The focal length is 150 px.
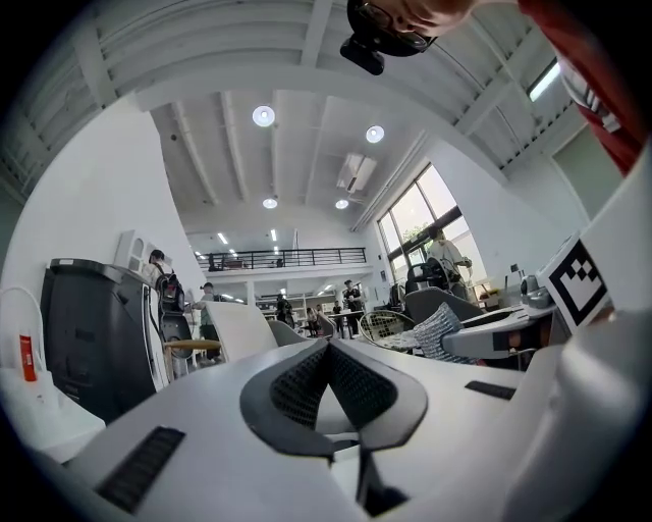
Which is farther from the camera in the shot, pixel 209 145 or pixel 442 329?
pixel 209 145

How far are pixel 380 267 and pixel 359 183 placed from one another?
3318 millimetres

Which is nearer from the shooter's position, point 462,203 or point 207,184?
point 462,203

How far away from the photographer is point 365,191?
572.6cm

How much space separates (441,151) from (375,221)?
11.782ft

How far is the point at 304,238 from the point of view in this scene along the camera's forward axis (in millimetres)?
6272

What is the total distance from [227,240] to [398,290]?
659.8cm

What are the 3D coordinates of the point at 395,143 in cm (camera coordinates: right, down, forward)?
(237.9, -395.4, 407.0)

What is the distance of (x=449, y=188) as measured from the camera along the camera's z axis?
2.85 metres

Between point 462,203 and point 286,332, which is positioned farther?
point 462,203

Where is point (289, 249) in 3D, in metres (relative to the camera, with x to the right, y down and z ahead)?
(-1.348, -0.540, 6.041)

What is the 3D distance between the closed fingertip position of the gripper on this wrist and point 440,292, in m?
0.66

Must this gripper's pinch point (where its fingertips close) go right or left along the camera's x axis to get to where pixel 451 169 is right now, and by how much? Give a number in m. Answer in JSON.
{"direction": "right", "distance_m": 2.993}

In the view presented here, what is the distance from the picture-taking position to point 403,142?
3.69m

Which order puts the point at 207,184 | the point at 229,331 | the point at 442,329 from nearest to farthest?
the point at 442,329, the point at 229,331, the point at 207,184

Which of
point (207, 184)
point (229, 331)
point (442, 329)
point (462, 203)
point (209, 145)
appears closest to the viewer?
point (442, 329)

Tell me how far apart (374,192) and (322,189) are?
2.06 meters

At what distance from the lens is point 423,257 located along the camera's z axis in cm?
433.5

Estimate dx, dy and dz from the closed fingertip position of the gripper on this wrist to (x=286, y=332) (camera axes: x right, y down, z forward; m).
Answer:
(-0.241, 0.391, 0.805)

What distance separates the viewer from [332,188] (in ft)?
19.30

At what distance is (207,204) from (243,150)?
2899 mm

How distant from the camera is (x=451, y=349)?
128mm

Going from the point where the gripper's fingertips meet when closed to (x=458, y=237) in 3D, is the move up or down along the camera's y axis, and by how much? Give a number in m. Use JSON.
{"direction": "up", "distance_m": 0.719}

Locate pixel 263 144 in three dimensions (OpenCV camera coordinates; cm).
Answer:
(-194.4, -383.2, 407.4)

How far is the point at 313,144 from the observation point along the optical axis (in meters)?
4.25

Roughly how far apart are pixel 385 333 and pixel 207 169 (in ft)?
22.47

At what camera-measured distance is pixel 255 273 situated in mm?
5343
